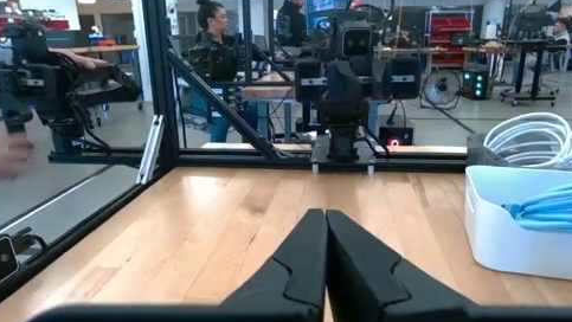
what is distance of the point at [410, 87] to the camera
A: 58 cm
B: 124 cm
Answer:
A
What's the camera depth reading for the point at [249, 146]?
A: 88 cm
B: 156 cm
Answer:
A
Estimate how far from the lens the point at [381, 128] is.
A: 128 cm
B: 59 cm
C: 274 cm
D: 590 cm
Answer:
C
